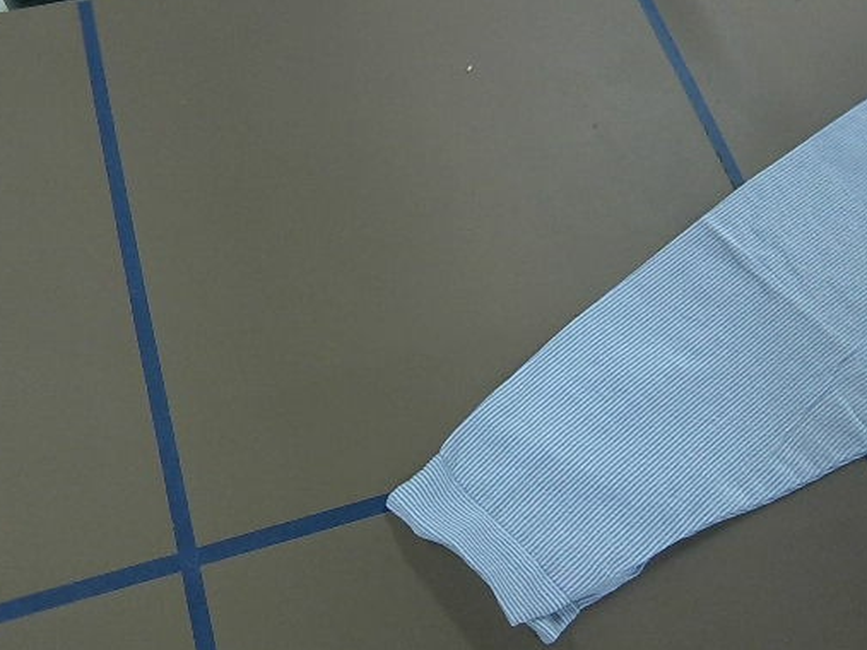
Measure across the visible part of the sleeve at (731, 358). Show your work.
Physical span ≈ 16.5 cm
Edge pixels: (658, 253), (815, 478)
Span in pixels = √((815 - 658)² + (478 - 253)²) = 274 px
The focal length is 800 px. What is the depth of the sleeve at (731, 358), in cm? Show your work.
Distance from the camera = focal length × physical span / span in pixels = 800 × 16.5 / 274 = 48.2 cm
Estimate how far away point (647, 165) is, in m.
0.543
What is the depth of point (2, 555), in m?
0.423
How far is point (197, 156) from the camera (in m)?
0.520
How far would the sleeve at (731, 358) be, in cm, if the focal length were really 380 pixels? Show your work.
Distance from the camera = focal length × physical span / span in pixels = 380 × 16.5 / 274 = 22.9 cm
